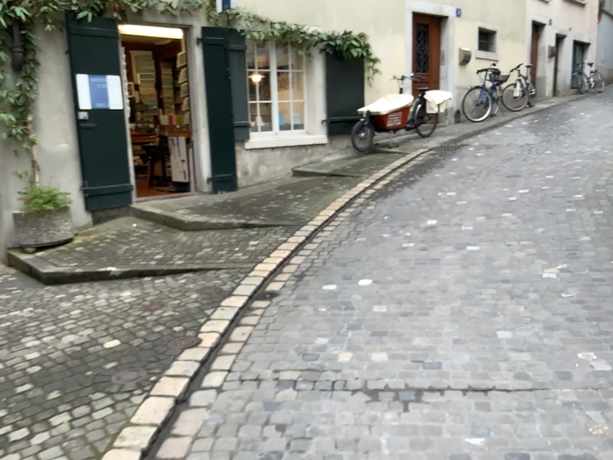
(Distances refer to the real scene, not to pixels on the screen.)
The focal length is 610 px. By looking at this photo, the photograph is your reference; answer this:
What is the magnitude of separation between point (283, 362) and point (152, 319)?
3.73 feet

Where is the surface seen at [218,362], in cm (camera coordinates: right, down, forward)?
(-51, 75, 347)

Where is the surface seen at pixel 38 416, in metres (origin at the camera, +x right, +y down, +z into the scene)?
(-1.31, 0.91, 2.92)

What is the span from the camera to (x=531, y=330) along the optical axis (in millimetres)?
3573

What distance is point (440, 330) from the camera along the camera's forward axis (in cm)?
368

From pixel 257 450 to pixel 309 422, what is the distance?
0.30 metres

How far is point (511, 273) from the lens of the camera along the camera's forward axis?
14.8 feet

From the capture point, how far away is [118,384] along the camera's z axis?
125 inches

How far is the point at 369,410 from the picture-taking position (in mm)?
2865

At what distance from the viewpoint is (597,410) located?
2747 millimetres

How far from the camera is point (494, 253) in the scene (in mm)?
4981

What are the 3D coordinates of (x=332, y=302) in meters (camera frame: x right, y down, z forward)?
(0.18, 0.51, 4.29)

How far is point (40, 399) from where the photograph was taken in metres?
3.09

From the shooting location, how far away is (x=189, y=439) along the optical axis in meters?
2.72

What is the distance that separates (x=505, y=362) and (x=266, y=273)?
223 centimetres
